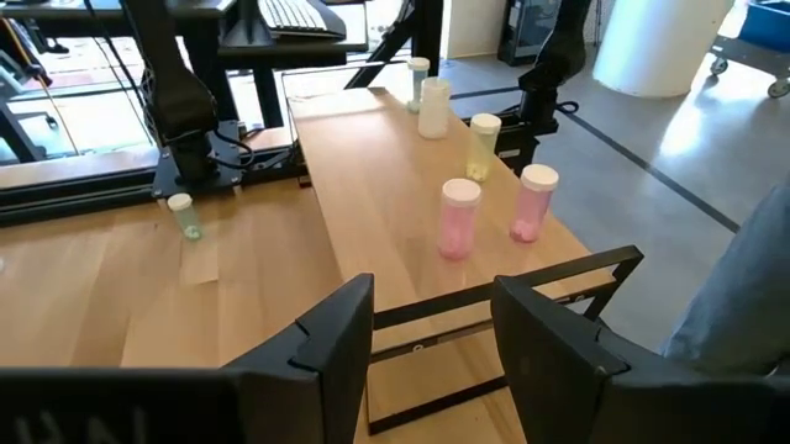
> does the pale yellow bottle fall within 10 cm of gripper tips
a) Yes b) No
b
